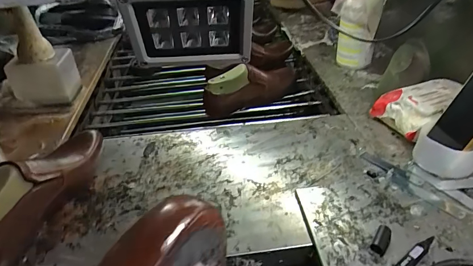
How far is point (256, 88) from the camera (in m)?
0.797
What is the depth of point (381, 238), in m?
0.417
